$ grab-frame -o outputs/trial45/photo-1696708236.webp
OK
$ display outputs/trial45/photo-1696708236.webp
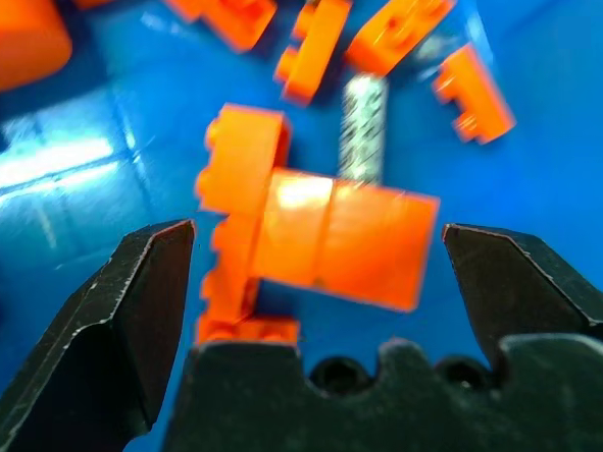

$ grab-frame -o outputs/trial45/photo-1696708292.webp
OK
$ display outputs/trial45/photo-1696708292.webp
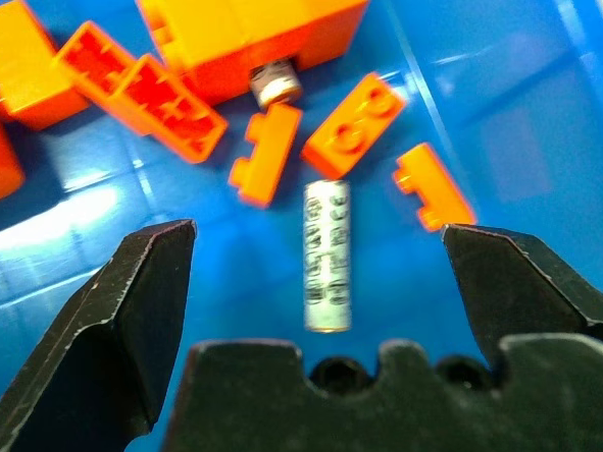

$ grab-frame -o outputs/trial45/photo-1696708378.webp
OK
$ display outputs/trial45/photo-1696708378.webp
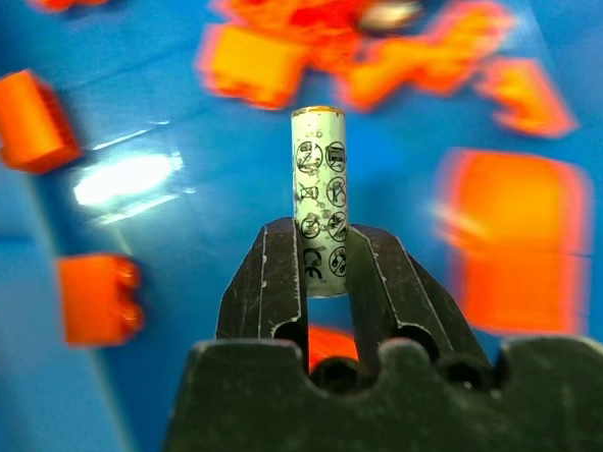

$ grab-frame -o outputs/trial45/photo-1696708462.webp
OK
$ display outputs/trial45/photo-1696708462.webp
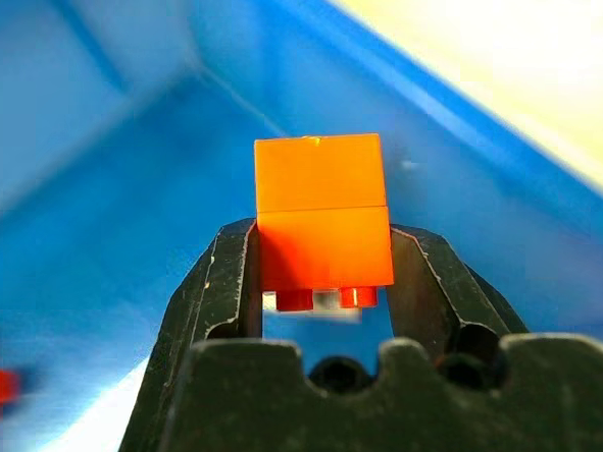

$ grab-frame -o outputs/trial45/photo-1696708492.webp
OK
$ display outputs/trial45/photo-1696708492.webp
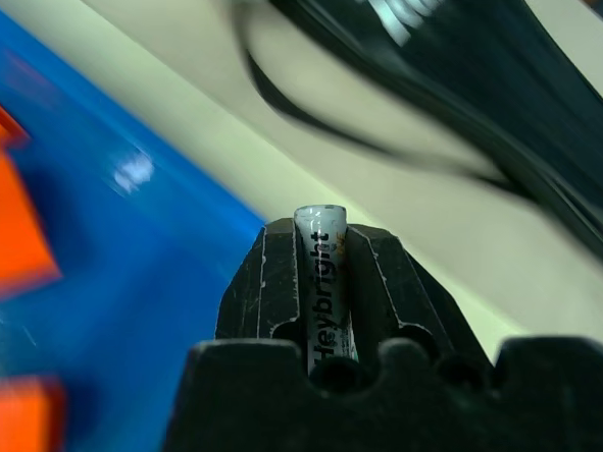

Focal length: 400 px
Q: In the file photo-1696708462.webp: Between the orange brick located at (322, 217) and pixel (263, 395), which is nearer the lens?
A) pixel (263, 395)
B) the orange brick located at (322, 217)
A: A
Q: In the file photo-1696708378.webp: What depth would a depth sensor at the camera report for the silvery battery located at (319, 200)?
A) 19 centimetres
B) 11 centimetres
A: B
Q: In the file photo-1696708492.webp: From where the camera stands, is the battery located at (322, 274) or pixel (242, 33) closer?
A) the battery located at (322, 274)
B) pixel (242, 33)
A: A
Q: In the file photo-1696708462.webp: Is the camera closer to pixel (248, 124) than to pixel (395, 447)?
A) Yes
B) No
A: B
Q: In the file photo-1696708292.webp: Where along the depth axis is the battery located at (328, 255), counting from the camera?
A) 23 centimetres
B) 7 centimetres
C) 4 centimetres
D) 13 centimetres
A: D
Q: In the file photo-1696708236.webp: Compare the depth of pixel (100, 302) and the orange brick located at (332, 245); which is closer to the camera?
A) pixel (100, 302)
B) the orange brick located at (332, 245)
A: A
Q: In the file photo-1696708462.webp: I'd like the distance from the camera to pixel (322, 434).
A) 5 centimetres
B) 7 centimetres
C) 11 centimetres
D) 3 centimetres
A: A
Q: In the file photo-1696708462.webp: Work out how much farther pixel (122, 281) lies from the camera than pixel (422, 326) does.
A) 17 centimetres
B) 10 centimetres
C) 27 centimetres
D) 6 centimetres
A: D
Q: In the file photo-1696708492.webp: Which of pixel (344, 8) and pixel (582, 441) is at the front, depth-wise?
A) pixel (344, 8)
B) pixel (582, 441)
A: B
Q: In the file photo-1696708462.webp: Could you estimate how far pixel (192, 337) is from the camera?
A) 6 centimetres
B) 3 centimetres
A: A
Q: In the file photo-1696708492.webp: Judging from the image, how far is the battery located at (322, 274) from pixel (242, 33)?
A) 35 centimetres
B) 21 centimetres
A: B
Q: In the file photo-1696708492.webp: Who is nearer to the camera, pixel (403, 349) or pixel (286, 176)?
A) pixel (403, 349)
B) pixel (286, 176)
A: A
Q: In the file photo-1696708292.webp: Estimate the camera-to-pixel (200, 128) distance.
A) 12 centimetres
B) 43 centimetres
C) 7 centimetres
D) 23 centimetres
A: A
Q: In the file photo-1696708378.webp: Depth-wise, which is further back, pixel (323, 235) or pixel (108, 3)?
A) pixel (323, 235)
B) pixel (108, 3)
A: B
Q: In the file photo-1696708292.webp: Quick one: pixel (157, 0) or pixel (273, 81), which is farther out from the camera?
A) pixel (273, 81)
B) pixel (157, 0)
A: A
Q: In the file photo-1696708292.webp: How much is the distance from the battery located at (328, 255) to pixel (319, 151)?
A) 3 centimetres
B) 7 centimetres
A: A
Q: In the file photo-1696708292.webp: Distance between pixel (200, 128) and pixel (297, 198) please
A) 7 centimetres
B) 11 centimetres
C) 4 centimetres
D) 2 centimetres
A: C
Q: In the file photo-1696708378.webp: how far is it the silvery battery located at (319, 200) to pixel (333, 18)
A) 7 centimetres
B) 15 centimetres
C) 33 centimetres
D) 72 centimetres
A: A
